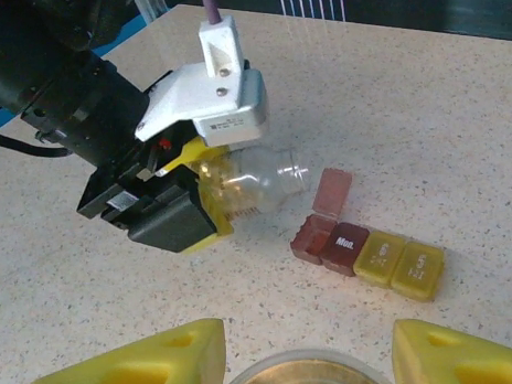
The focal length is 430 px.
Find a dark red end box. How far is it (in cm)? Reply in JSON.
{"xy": [348, 237], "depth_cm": 34.2}
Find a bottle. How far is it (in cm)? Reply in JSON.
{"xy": [249, 181], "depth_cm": 29.9}
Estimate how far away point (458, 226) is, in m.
0.356
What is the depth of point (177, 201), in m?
0.267
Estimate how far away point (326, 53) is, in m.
0.586
